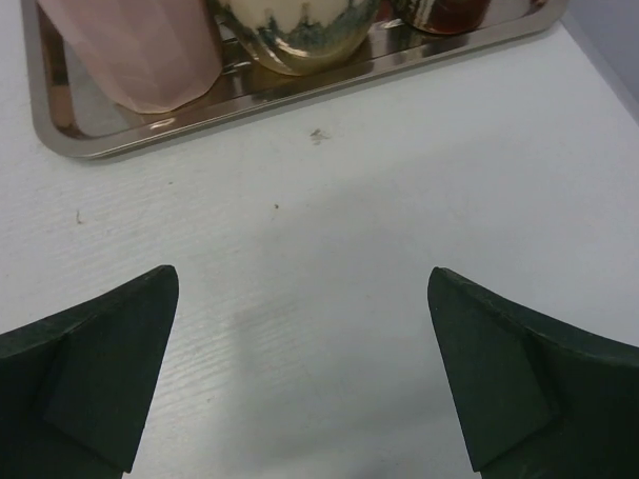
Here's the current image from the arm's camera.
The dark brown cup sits 8.0 inches from the gripper's fingertips.
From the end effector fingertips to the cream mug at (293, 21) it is 5.5 inches.
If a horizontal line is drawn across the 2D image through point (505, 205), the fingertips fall below it.
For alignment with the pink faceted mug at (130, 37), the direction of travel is left.
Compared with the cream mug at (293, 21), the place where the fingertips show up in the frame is lower.
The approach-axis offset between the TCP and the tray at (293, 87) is 5.6 inches.
